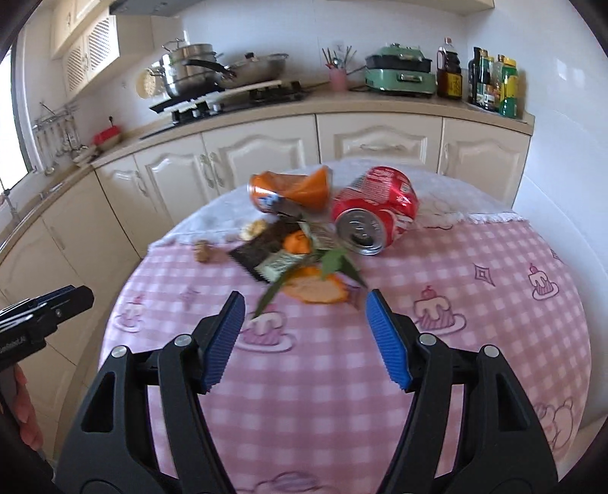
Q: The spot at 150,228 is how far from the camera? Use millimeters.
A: I'd estimate 1084 mm.
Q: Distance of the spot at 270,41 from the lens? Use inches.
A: Somewhere near 35.4 in.
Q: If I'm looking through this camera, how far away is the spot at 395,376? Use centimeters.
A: Close to 6.9 cm.
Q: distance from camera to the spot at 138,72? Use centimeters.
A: 100.3 cm from the camera.
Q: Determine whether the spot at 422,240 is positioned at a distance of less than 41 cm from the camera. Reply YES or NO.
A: YES
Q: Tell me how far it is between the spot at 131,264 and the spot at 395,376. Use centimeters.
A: Around 162.1 cm, point to point.
